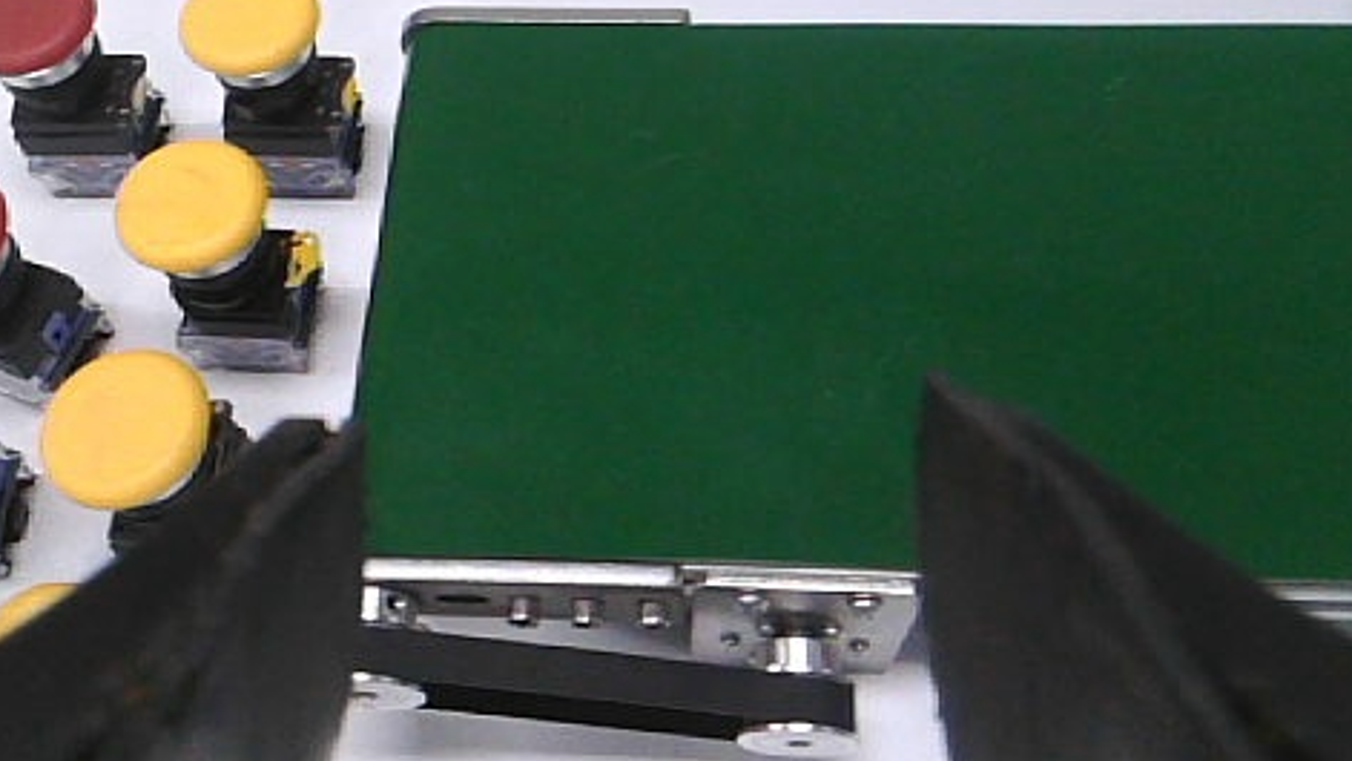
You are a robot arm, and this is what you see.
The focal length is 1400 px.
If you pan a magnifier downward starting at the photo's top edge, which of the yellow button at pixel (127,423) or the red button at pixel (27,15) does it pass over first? the red button
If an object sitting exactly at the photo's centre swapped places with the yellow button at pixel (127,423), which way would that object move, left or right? left
